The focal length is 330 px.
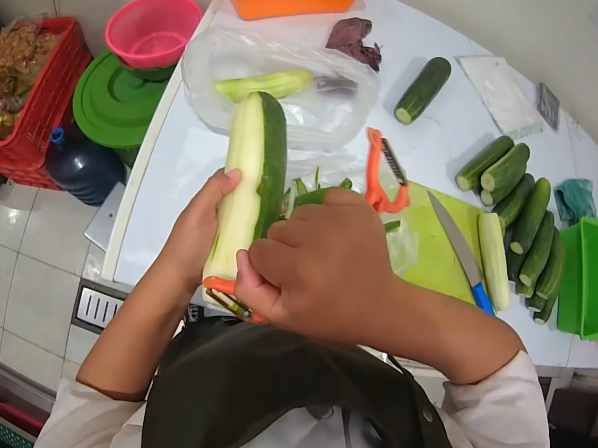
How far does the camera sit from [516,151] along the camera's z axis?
0.562m

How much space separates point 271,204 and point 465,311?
191 millimetres

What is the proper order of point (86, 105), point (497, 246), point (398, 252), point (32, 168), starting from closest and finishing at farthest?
point (398, 252)
point (497, 246)
point (86, 105)
point (32, 168)

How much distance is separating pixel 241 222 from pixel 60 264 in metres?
1.490

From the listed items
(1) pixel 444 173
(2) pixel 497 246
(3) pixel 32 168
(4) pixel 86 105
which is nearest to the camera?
(2) pixel 497 246

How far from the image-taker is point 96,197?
48.94 inches

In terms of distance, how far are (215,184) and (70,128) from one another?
127.4 centimetres

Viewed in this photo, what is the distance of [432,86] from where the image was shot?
0.587 m

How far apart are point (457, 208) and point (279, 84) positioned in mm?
397

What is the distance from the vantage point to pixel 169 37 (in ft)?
3.129

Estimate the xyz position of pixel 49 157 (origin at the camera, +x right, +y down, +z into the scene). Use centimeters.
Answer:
(-94.9, -27.8, 96.8)

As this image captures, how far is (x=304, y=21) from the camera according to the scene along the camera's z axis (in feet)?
2.007

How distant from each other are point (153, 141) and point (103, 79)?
2.271 ft

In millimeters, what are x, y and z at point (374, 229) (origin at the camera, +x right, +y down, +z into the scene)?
(47, 3, 197)

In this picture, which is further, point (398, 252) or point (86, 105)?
point (86, 105)

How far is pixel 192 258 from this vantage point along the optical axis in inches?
9.90

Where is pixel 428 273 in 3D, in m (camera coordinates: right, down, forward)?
(0.227, 0.083, 0.531)

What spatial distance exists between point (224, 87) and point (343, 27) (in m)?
0.327

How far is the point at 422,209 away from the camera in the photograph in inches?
21.95

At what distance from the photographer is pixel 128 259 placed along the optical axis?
446 mm

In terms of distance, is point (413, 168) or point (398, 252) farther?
point (413, 168)

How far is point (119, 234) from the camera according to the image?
0.447 metres
